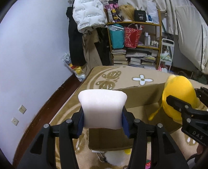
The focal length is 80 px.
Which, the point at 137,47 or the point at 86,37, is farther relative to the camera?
the point at 137,47

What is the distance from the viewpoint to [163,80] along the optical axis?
0.35 m

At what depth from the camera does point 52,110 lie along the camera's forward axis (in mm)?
892

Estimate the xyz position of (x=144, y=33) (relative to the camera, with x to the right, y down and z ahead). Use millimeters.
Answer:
(550, -673, 794)

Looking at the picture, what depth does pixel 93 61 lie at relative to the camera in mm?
1082

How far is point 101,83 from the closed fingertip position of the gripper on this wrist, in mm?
307

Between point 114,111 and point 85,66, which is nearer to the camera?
point 114,111

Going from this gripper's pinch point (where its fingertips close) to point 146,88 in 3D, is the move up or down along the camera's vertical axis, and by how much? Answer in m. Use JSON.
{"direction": "up", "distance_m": 0.026}

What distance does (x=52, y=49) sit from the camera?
81.0 centimetres

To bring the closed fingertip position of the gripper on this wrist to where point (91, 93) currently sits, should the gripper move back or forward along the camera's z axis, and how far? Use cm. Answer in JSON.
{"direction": "back", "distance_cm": 2.6}

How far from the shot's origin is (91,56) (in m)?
1.04

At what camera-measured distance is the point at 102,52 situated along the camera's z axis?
1079 millimetres

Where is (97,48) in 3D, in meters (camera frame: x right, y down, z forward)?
(-0.072, -0.489, 1.011)

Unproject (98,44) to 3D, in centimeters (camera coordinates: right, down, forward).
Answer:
(-5.4, -55.7, 100.9)

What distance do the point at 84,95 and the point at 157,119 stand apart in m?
0.27

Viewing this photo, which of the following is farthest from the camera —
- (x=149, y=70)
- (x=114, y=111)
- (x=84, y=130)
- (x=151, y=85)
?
(x=149, y=70)

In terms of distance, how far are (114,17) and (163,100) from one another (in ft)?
3.36

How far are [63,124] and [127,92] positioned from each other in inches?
7.24

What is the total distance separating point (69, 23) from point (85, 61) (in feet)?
1.90

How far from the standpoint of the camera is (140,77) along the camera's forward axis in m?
0.41

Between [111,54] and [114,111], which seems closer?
[114,111]

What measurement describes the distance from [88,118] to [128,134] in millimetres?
52

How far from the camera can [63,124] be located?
6.7cm

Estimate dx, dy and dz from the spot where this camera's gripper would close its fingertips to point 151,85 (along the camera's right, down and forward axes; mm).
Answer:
(137, -33, 68)

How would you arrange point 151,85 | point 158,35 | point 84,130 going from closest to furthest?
point 151,85
point 84,130
point 158,35

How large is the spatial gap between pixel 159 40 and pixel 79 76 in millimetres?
1237

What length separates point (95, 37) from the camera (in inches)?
35.87
